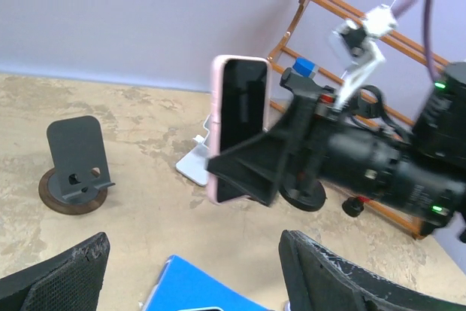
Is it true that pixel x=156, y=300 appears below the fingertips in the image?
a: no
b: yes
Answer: b
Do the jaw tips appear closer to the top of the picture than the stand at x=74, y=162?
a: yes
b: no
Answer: b
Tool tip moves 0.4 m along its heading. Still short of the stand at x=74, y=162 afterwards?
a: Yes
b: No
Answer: b
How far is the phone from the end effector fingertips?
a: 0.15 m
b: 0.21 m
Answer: b
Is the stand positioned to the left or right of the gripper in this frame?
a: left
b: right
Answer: a
